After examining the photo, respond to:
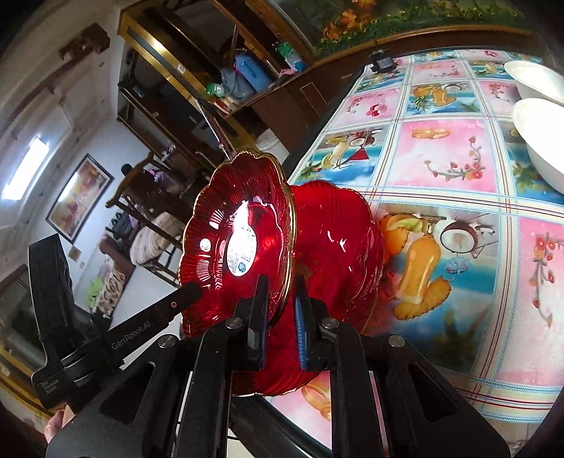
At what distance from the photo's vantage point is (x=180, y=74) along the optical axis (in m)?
1.56

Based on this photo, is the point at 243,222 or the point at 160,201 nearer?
the point at 243,222

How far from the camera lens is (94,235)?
325.8cm

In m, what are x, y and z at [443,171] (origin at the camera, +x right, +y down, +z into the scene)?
(0.167, -0.060, 0.168)

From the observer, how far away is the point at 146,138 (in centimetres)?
373.0

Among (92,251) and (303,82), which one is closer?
(303,82)

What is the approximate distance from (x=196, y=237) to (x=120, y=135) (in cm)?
512.5

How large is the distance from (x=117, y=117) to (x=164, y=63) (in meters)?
3.12

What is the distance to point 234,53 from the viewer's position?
4.458 feet

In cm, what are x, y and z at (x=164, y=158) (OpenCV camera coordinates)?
(-240.8, -152.3, 392.7)

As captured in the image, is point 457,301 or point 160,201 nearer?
point 457,301

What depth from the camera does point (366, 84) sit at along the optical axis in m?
0.40

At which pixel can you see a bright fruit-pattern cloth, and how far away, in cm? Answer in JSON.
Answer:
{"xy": [441, 159], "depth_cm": 17.6}

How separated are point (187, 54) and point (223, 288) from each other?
7.578 ft

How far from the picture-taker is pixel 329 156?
1.004ft

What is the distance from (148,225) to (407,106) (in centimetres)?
116.7

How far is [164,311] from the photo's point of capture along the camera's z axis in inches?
5.13

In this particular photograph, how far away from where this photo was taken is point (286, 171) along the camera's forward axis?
0.36 meters
